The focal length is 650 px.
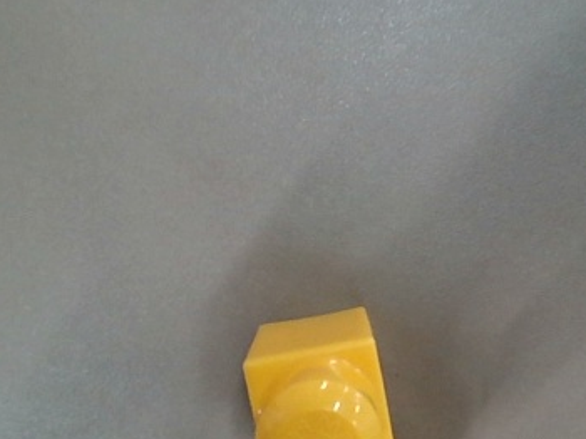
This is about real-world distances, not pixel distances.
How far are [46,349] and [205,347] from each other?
45 millimetres

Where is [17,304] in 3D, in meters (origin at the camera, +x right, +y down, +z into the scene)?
(-0.077, 0.024, 0.188)

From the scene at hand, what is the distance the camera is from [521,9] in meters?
0.178

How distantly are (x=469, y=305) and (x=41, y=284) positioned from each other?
0.121m

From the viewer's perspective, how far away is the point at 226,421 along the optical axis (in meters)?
0.187

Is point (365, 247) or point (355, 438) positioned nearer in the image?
point (355, 438)

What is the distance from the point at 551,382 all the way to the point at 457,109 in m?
0.084

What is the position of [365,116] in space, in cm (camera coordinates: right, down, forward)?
(2.1, -2.9, 18.1)

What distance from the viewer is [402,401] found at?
0.605 feet

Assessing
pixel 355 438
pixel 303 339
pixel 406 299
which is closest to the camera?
pixel 355 438

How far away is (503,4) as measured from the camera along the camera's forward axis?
7.01 inches

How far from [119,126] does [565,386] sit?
14.7 cm

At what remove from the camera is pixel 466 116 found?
0.180 metres

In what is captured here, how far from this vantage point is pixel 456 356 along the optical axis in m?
0.183

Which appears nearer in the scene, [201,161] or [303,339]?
[303,339]

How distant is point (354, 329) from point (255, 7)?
3.59 inches

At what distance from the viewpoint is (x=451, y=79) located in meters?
0.180

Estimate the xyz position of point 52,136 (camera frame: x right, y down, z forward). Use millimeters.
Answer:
(-66, -23, 185)

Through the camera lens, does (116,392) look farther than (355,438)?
Yes

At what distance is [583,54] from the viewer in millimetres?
178

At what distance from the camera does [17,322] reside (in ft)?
0.617

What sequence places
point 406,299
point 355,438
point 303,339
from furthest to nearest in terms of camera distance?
point 406,299, point 303,339, point 355,438

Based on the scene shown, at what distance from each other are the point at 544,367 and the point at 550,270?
0.029 m
